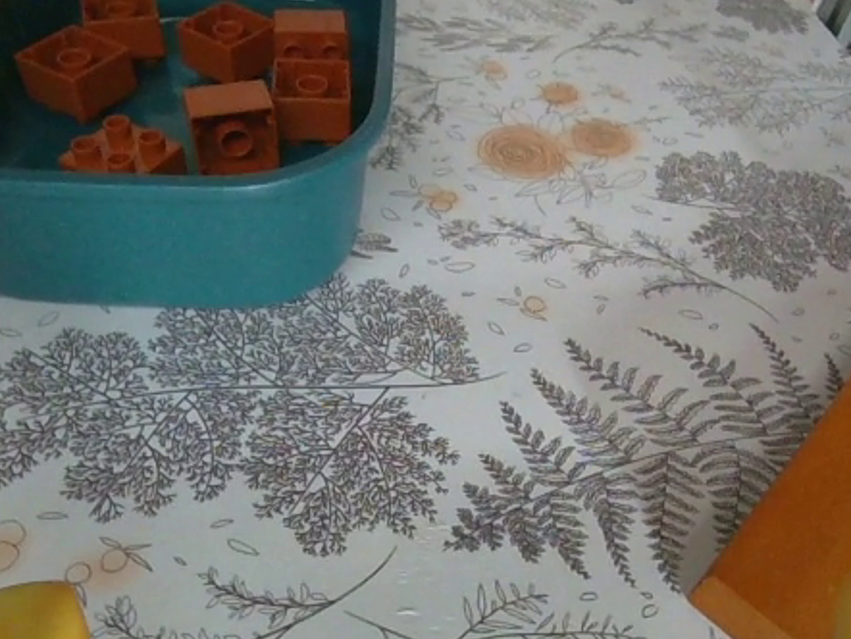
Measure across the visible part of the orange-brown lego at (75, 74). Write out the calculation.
True size ≈ 4.4 cm
Edges: (31, 96), (128, 48)
Size in the image = √((128 - 31)² + (96 - 48)²) = 108 px
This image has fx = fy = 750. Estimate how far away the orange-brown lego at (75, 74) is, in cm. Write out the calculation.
Depth = focal length × true size / size in the image = 750 × 4.4 / 108 = 30.6 cm
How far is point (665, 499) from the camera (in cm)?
22.7
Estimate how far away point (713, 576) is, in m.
0.194
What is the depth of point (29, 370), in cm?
23.5
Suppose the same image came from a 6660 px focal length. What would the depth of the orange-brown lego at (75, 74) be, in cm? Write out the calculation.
Depth = focal length × true size / size in the image = 6660 × 4.4 / 108 = 271.3 cm
